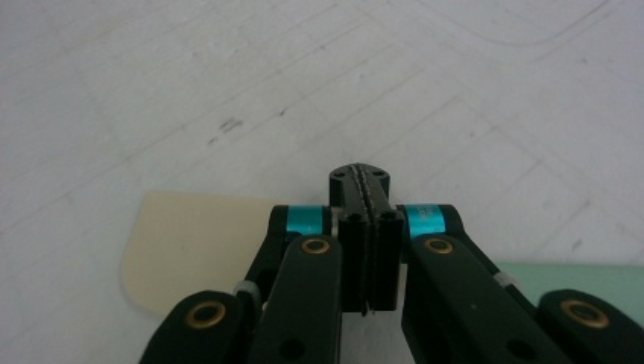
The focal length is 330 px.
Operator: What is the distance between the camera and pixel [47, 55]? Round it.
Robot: 16 cm
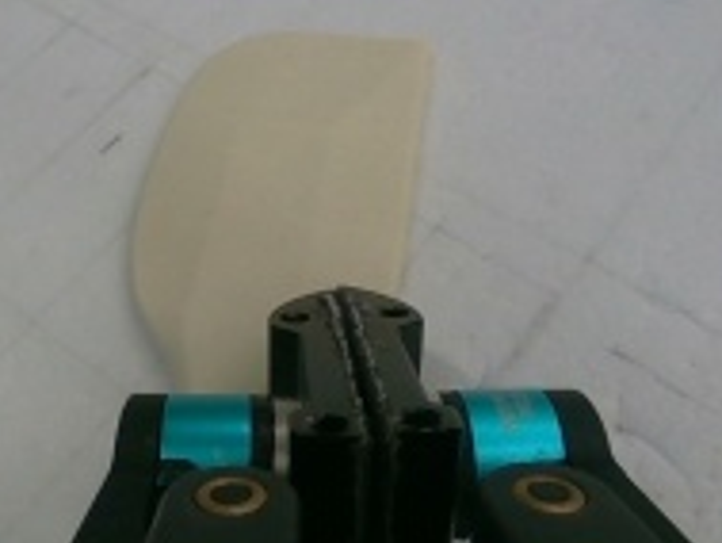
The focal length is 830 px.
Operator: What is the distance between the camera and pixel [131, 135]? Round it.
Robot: 13 cm
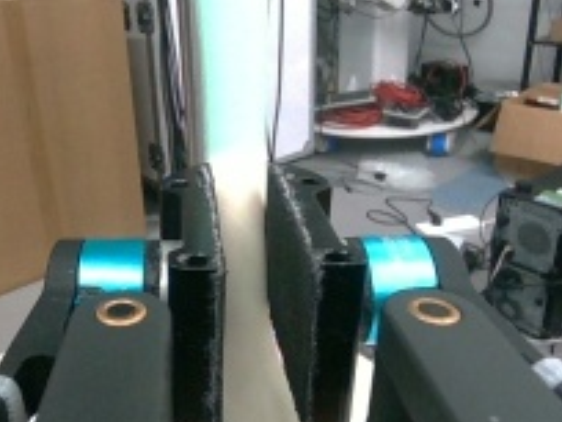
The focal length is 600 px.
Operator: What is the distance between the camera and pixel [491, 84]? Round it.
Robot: 319 cm
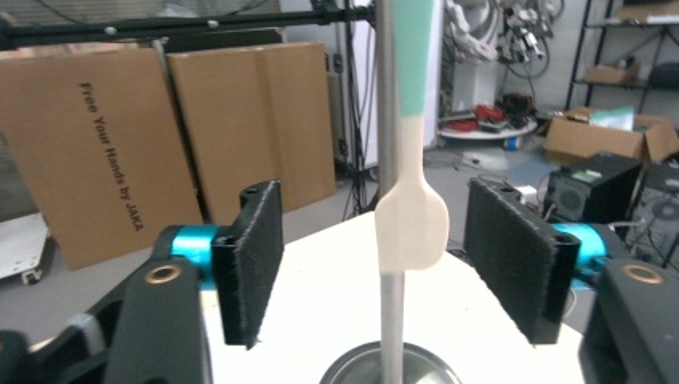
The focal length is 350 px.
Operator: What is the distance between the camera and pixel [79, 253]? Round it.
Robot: 163 cm
